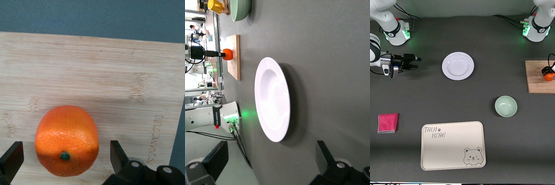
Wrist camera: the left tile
How far apart are the fingertips and the orange at pixel (x=67, y=141)? Tell me briefly.
0.039 m away.
